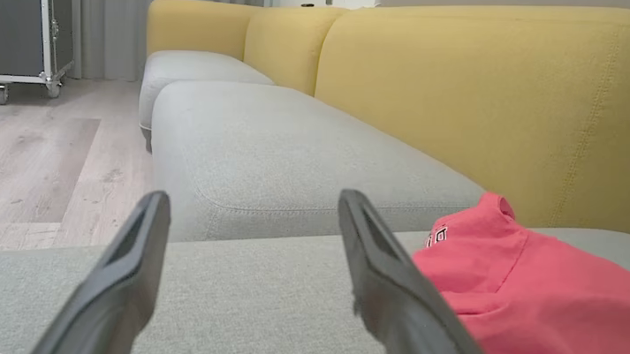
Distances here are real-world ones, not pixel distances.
The estimated distance from point x=281, y=289 to point x=555, y=215 is 24.5 inches.
Measured from the camera, the yellow backrest at pixel x=507, y=99 is 34.1 inches away.
Looking at point x=281, y=289 and point x=8, y=40, what sits nearer the lens is point x=281, y=289.
The estimated distance from point x=194, y=175 to the yellow backrest at pixel x=507, y=99 is 23.6 inches.
The camera sees point x=555, y=215 at a depth of 31.3 inches.
The depth of point x=113, y=74 is 126.3 inches.
